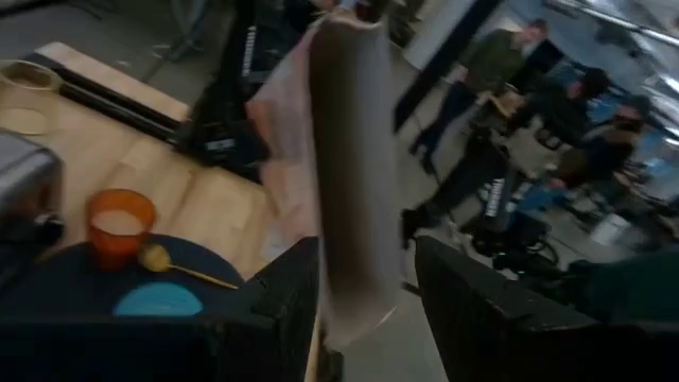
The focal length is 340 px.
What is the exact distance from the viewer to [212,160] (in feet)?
2.733

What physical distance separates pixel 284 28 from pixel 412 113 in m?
0.311

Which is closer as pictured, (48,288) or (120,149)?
(48,288)

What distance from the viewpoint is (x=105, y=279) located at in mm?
523

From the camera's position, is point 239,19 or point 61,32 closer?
point 239,19

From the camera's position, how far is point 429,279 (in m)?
0.093

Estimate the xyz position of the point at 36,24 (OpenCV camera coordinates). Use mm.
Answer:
(-1843, -1022, 2057)

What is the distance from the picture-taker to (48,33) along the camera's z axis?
205.8 cm

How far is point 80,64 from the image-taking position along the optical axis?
81.3 centimetres

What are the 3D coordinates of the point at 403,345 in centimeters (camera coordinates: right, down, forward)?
(34.2, 83.7, 189.5)

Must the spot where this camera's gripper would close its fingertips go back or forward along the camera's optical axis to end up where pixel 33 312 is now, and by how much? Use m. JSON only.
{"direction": "forward", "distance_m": 0.338}

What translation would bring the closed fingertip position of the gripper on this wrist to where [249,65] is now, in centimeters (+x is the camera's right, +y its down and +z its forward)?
(-16.9, -24.1, 48.0)

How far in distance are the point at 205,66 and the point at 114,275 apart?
2679 mm

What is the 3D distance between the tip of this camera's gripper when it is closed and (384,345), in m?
1.894

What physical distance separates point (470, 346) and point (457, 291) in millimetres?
11

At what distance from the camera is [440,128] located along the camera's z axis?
359.9cm

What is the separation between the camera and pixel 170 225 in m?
0.655

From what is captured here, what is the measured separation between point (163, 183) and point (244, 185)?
19.0cm

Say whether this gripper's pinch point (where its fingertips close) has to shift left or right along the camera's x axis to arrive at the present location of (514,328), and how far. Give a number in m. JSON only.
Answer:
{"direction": "right", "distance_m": 0.019}

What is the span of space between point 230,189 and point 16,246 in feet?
1.484

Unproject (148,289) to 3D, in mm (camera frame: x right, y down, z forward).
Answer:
(-281, 137, 494)

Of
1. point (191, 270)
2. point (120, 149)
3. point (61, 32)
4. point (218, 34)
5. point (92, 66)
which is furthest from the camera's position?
point (218, 34)

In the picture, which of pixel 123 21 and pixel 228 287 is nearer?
pixel 228 287

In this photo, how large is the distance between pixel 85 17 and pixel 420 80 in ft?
9.018

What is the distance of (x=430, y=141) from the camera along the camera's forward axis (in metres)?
3.652

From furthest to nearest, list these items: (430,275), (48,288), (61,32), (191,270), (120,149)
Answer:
(61,32) > (120,149) > (191,270) > (48,288) > (430,275)

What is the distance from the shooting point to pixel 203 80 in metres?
2.652
